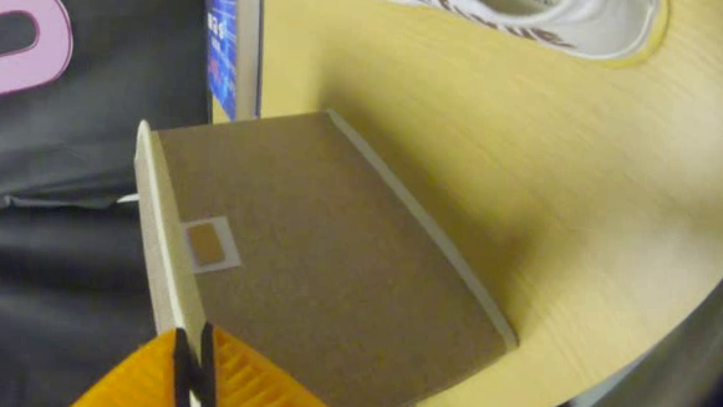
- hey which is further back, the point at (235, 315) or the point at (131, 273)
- The point at (131, 273).
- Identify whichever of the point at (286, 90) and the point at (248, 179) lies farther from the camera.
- The point at (286, 90).
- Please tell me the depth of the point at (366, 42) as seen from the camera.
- 30 cm.
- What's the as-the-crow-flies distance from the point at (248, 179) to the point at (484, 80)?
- 16 cm.
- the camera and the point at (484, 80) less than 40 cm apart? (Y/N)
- Y.
